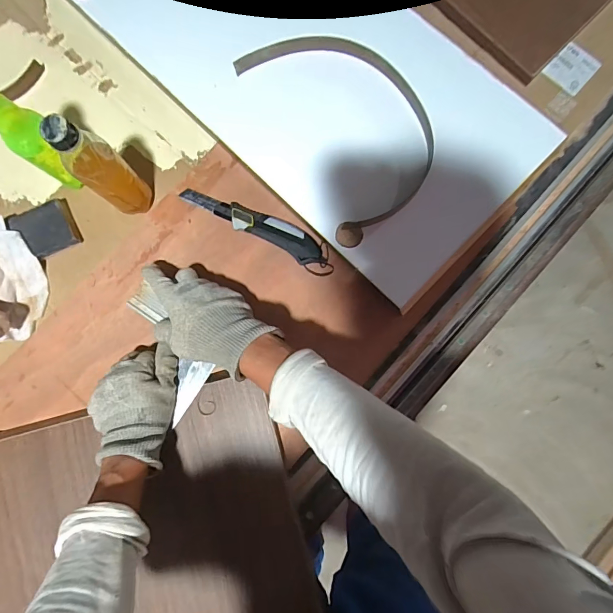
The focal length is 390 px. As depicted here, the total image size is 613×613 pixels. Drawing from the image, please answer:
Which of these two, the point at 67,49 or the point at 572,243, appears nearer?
the point at 67,49

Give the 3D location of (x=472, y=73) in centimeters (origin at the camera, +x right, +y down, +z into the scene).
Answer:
(21.4, -29.9, 49.6)

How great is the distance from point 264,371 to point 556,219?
1.808 feet

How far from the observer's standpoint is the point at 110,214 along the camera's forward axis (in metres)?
0.544

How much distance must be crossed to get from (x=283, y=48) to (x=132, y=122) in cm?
24.1

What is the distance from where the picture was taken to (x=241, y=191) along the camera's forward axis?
1.745 feet

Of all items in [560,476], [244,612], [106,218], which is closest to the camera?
[244,612]

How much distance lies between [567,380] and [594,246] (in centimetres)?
41.5

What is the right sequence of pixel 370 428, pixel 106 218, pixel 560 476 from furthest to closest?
pixel 560 476, pixel 106 218, pixel 370 428

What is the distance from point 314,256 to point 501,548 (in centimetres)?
35.7

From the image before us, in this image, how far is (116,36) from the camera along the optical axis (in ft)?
1.800

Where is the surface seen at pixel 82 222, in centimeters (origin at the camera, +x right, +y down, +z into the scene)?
(-31.6, -11.9, 54.6)

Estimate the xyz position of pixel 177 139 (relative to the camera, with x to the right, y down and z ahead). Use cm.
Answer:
(-18.6, -24.1, 55.8)

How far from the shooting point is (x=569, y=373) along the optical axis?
1158 millimetres

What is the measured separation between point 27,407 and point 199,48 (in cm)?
54.4

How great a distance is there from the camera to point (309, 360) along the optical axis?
1.240 feet

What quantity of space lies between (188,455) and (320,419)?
22.2 cm

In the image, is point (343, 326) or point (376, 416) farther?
point (343, 326)

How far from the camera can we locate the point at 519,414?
114.9 centimetres

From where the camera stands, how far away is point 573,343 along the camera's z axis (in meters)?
1.168

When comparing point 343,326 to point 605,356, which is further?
point 605,356

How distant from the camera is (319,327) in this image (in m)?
0.502

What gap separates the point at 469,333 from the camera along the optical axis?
24.22 inches
